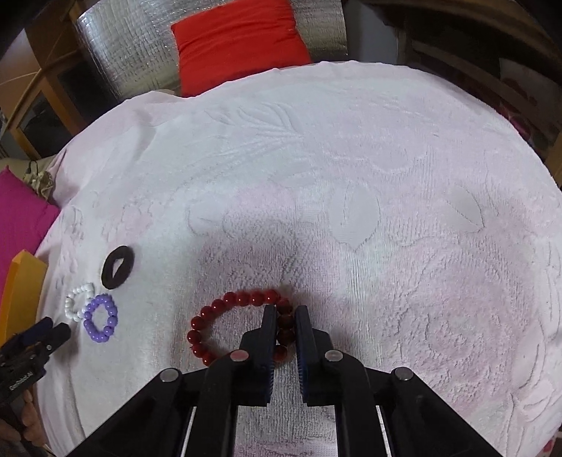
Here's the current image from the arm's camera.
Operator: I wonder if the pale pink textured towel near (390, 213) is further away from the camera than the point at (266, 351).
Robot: yes
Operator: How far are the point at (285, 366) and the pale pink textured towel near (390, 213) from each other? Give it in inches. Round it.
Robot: It's about 5 inches.
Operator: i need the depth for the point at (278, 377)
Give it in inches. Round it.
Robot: Estimated at 4 inches.
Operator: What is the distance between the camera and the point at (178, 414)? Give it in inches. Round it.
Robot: About 2 inches.
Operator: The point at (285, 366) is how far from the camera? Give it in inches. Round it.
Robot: The depth is 4 inches.
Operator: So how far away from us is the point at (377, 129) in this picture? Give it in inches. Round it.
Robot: I'd estimate 9 inches.
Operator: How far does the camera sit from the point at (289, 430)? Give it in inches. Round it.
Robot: About 3 inches.
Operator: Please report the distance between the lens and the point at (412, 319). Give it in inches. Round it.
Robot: It's about 4 inches away.
